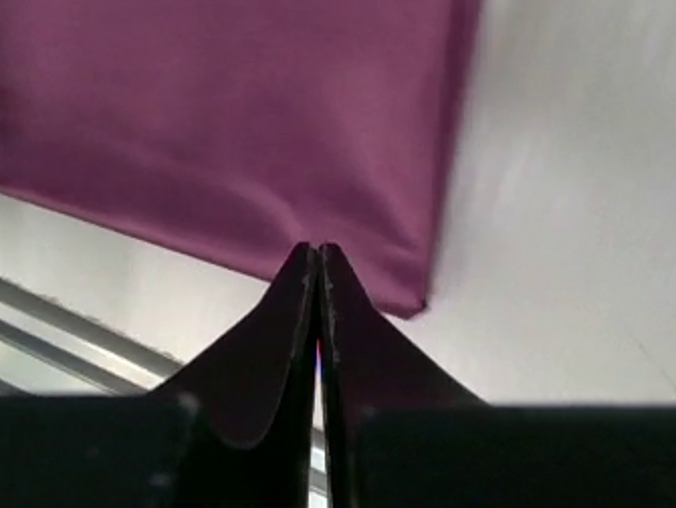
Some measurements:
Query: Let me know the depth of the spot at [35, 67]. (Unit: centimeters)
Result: The spot at [35, 67] appears at a camera distance of 24.2 centimeters.
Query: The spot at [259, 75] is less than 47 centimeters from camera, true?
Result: yes
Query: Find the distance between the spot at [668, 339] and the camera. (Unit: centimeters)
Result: The spot at [668, 339] lies at roughly 21.2 centimeters from the camera.
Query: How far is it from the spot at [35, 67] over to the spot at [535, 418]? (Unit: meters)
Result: The estimated distance from the spot at [535, 418] to the spot at [35, 67] is 0.241 meters.
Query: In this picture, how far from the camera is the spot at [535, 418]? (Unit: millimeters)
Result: The estimated depth of the spot at [535, 418] from the camera is 35 millimeters.
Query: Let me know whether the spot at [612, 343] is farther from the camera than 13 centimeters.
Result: yes
